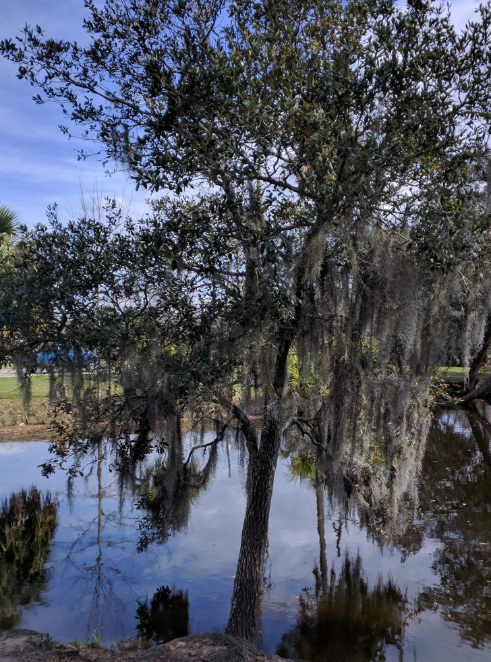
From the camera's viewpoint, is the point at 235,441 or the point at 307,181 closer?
the point at 307,181

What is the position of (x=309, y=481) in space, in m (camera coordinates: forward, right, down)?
(14.05, 1.51, 3.57)

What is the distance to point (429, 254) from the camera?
5620 mm

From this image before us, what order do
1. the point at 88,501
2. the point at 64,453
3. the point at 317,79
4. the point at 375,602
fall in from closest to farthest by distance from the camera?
the point at 317,79, the point at 64,453, the point at 375,602, the point at 88,501

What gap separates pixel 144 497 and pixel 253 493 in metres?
1.59

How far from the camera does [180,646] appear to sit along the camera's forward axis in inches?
229

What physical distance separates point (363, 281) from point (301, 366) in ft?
3.90

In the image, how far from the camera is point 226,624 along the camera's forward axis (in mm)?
7244

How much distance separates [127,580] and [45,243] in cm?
581

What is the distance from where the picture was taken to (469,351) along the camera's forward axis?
6.54 metres

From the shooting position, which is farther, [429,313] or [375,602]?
[375,602]

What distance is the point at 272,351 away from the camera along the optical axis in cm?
609

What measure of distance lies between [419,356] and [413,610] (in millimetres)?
3969

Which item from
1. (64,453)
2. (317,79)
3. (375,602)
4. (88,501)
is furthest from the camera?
(88,501)

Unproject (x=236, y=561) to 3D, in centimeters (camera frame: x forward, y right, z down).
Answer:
(995, -15, 389)

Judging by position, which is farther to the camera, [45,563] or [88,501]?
[88,501]

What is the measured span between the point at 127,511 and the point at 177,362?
799 centimetres

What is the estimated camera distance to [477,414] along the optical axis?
22377 mm

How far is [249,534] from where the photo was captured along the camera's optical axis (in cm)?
673

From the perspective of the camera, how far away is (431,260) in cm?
563

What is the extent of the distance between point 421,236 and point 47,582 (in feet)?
24.8

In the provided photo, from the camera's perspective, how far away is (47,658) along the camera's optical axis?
5859 mm

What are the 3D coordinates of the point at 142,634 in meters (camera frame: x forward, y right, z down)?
(7.78, -1.36, 4.02)
